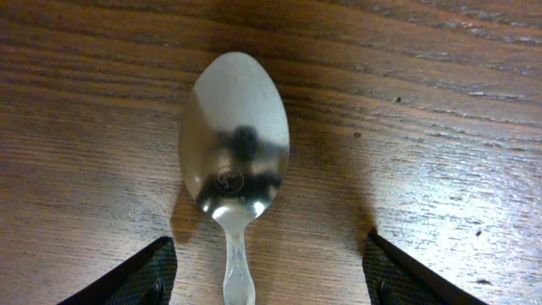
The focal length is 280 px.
In the end effector's own frame, reaching the metal spoon near (234, 141) takes a move of 0.8 centimeters left, 4.5 centimeters up and 0.9 centimeters back.
